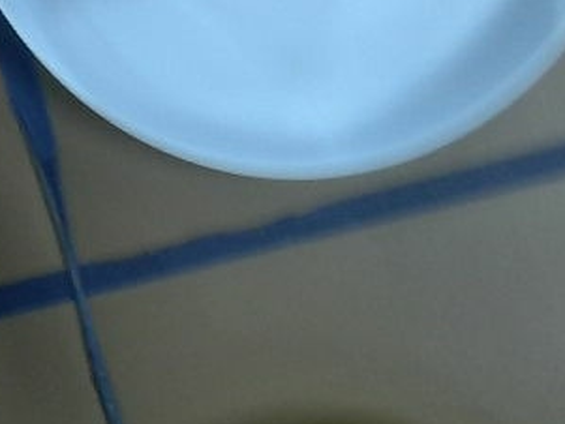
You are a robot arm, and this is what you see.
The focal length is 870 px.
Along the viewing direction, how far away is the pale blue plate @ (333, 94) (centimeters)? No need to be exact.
Looks like 26 cm.
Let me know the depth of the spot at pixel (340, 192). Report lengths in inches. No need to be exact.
Looks like 11 in.
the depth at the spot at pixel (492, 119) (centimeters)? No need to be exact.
About 27 cm from the camera.
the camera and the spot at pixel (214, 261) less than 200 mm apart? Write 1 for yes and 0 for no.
0
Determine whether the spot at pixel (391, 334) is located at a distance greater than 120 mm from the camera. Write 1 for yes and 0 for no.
1
